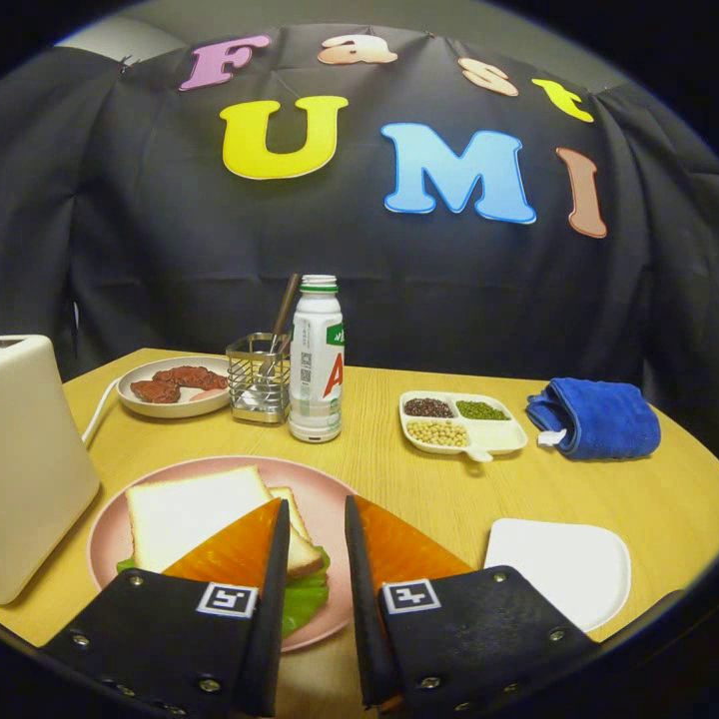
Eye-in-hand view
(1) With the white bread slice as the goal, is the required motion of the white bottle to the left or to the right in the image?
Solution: left
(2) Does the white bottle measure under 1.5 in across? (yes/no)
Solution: no
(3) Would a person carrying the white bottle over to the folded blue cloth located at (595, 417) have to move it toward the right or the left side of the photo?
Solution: right
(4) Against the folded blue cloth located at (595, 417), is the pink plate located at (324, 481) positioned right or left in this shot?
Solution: left
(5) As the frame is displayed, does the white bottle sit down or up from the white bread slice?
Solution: up
